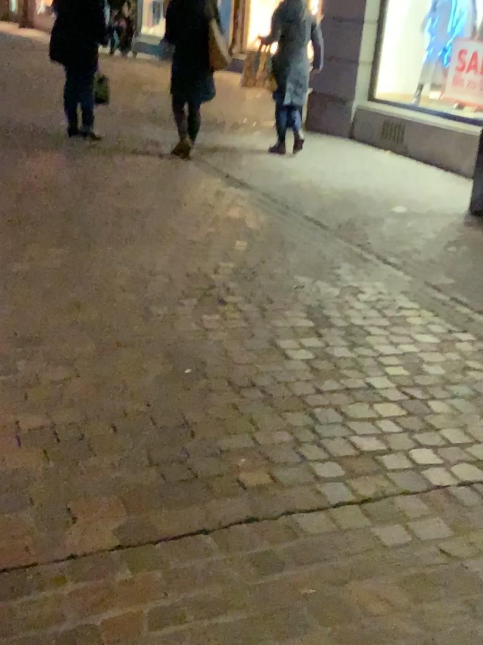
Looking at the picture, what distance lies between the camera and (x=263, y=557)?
2199 millimetres

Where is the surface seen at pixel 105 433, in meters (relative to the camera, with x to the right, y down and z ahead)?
(-0.41, 0.34, 2.74)

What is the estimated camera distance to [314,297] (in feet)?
13.8

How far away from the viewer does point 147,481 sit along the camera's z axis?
2499 millimetres

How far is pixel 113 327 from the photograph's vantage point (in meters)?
3.59

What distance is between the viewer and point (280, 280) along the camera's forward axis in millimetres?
4400

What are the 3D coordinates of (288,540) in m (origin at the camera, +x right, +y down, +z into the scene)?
(0.12, 0.55, 2.27)

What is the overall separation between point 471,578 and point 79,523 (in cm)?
98

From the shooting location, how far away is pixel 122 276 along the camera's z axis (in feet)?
13.8

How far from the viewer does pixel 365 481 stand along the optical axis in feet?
8.48

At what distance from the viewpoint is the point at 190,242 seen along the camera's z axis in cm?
487

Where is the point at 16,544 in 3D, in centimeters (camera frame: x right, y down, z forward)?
(-54, 53, 218)

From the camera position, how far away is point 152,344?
3442 millimetres
